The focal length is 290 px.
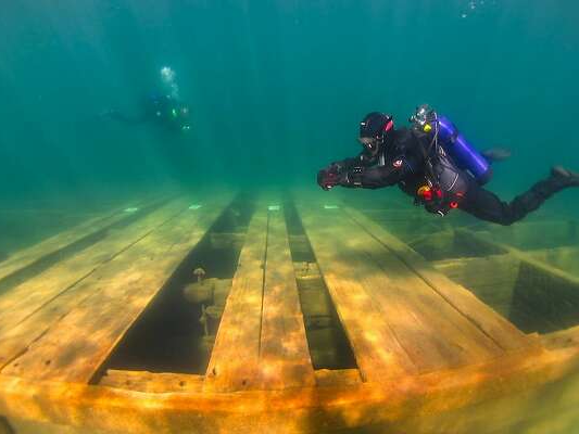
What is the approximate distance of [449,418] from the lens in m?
2.24

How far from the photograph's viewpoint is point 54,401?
1996mm

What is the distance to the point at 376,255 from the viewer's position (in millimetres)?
4339

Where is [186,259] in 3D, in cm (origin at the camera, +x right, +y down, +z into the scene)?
(-167, 70, 479)

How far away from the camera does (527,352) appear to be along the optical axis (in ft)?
7.33

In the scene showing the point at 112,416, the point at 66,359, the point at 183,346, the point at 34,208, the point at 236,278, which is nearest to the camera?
the point at 112,416

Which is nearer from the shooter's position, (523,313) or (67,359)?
(67,359)

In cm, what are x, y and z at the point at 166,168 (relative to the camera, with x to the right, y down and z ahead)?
(-2568, -1013, 6189)

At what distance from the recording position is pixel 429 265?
389 cm

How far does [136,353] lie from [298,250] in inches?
130

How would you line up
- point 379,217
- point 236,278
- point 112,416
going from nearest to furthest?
point 112,416
point 236,278
point 379,217

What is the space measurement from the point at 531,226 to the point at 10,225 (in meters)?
19.8

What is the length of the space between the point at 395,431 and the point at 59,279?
4324 millimetres

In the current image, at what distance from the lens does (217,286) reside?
445 cm

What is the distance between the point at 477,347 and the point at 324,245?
9.15 ft

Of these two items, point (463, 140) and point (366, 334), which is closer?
point (366, 334)

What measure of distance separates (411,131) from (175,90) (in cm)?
4962

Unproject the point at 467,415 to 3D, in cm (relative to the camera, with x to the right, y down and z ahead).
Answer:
(141, 156, 226)

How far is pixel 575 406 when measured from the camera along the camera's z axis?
2740 millimetres

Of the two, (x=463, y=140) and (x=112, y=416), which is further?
(x=463, y=140)

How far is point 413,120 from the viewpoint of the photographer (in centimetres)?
363

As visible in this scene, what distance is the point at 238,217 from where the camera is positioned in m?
9.76

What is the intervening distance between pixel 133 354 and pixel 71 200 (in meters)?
19.8
